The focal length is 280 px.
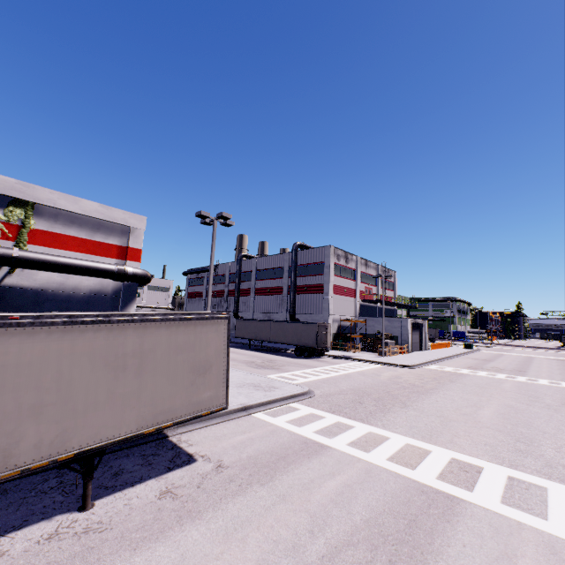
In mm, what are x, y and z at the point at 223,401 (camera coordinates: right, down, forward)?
(-1723, 3484, 8289)

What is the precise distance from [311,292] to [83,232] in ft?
98.9

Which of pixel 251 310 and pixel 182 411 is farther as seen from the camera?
pixel 251 310

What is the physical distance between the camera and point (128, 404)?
642 centimetres

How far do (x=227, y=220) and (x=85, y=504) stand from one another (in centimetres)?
1404

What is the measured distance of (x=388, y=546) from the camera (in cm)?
529

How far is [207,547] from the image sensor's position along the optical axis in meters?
5.08

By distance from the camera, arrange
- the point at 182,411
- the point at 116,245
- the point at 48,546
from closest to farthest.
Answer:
the point at 48,546
the point at 182,411
the point at 116,245

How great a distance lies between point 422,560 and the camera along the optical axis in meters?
5.03

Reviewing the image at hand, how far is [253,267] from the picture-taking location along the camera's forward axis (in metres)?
52.0

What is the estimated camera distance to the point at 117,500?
6.25 m

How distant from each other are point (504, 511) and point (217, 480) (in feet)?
22.3

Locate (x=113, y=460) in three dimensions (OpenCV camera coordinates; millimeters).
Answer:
(-4738, 4986, 7918)

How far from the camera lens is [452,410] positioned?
1415 cm

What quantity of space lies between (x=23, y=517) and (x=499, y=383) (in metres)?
27.6

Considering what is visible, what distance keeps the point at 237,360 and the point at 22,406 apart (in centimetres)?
2292

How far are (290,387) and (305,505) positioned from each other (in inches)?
398

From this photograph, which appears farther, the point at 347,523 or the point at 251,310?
the point at 251,310

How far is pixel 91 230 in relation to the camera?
729 inches

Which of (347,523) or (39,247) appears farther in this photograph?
(39,247)

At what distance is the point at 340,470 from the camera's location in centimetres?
797

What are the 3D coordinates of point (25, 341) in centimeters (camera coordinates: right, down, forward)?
(-475, 108, 521)

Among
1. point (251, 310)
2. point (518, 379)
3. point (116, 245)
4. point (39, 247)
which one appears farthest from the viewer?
point (251, 310)
